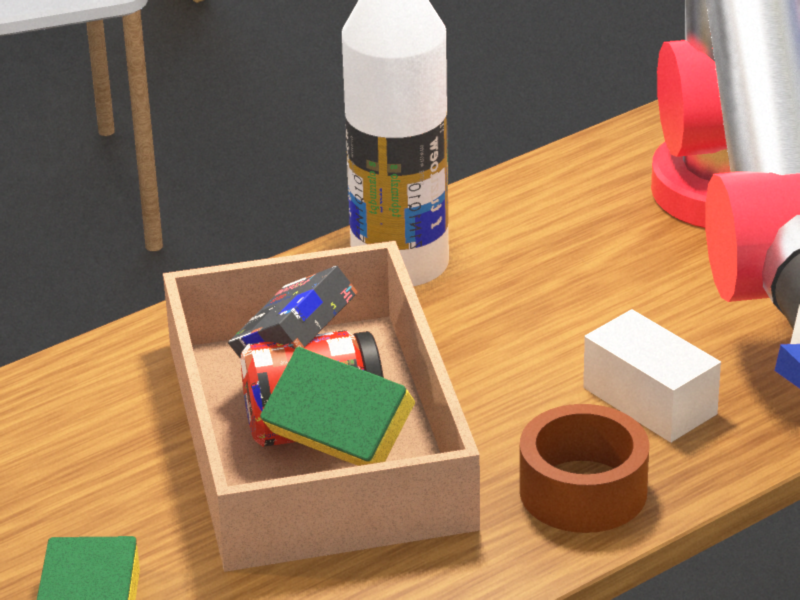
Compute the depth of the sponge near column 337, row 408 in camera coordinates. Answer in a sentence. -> The camera is 6 feet from the sponge near column 337, row 408.
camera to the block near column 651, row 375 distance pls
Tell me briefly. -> Looks like 6 feet.
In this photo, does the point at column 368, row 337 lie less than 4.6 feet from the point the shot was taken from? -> no
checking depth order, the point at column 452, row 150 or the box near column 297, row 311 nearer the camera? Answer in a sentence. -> I'd say the box near column 297, row 311.
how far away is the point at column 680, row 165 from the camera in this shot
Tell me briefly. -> Roughly 7 feet from the viewpoint.
